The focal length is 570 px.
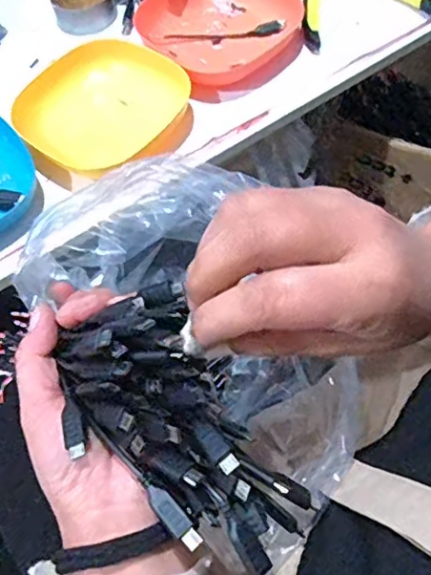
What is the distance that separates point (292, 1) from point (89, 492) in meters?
0.479

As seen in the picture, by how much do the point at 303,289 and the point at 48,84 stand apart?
1.280 feet

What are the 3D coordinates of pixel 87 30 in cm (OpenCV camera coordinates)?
(-12.9, -25.7, 57.3)

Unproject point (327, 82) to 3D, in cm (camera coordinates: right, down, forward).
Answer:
(10.1, -18.5, 52.5)

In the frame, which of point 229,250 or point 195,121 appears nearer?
point 229,250

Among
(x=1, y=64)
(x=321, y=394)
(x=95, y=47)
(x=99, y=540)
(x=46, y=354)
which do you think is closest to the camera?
(x=99, y=540)

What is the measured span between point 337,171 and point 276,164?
0.827 ft

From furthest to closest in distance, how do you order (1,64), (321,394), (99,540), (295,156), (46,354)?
1. (295,156)
2. (1,64)
3. (321,394)
4. (46,354)
5. (99,540)

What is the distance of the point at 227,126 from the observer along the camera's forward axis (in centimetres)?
50.5

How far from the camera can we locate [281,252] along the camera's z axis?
0.679ft

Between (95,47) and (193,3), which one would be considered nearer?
(95,47)

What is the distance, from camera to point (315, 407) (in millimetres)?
317

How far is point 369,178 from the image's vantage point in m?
0.681

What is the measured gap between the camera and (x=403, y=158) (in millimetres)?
631

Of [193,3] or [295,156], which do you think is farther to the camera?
[295,156]

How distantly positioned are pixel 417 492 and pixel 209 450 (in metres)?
0.086

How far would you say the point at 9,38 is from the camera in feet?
1.917

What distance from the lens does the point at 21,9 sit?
23.65 inches

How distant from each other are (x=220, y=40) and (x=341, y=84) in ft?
0.407

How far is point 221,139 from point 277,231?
0.310m

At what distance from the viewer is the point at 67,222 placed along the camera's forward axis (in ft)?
1.154

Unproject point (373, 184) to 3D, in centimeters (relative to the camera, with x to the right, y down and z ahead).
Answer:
(18.6, -12.1, 68.7)

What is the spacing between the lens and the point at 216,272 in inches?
8.39
